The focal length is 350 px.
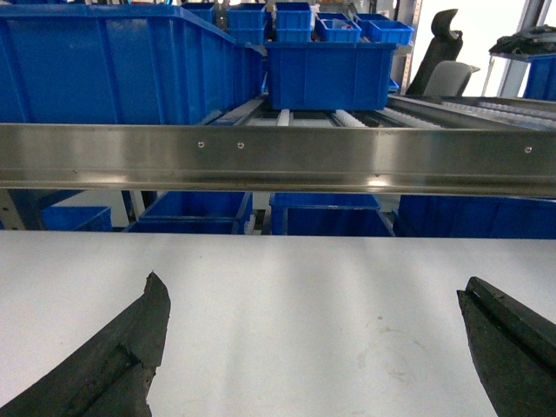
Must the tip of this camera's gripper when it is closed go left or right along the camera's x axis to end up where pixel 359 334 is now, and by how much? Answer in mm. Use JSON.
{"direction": "right", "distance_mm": 78}

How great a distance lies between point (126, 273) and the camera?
1.681 ft

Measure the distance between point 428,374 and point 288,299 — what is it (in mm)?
186

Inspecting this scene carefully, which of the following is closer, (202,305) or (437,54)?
(202,305)

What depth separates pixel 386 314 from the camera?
1.457ft

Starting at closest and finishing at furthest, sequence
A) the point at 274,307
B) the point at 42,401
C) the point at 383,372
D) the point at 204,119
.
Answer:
the point at 42,401
the point at 383,372
the point at 274,307
the point at 204,119

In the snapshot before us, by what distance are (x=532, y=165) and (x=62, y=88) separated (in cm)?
69.8

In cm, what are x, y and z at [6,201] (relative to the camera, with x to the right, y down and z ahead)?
(-58.3, -3.4, 73.0)

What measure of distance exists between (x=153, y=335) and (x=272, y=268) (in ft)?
1.443

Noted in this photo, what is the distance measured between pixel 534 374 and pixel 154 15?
52.6cm

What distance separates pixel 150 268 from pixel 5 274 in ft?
0.690

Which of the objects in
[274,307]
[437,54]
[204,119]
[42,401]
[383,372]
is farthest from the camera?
[437,54]

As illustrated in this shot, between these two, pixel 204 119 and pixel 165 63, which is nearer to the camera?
pixel 165 63

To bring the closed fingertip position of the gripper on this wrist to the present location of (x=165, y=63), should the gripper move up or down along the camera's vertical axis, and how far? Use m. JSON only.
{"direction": "up", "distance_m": 0.235}

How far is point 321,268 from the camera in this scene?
20.63 inches

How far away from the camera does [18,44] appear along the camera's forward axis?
1.575 ft

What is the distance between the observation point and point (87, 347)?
0.073 m

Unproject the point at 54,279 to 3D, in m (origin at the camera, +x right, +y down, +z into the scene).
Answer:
(-0.333, 0.089, 0.502)

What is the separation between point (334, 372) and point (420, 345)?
0.108m

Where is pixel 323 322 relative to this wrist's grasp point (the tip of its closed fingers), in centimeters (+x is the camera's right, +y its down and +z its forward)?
(3.7, 10.7, 33.2)

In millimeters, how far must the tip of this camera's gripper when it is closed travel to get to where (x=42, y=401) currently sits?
65

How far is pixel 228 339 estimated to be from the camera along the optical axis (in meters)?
0.407

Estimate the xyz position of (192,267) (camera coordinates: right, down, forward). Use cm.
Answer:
(-14.0, 7.5, 52.5)

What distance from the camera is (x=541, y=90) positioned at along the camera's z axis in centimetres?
116.6

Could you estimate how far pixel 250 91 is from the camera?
1008 millimetres

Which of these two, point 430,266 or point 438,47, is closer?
point 430,266

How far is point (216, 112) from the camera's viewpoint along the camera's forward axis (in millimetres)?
722
